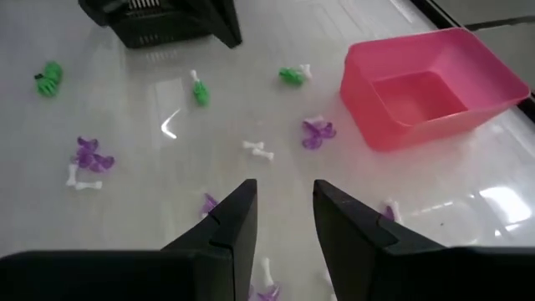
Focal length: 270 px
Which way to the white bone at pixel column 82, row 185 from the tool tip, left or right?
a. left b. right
a. left

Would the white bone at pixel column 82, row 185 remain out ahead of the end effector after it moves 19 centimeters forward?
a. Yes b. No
b. No

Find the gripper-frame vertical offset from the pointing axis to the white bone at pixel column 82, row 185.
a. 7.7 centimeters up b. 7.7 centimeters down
b. 7.7 centimeters down

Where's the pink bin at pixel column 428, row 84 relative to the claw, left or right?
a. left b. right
b. right

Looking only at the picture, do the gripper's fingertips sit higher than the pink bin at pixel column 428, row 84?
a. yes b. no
b. no

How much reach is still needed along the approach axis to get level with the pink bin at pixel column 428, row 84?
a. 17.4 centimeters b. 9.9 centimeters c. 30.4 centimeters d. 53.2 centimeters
c. 30.4 centimeters

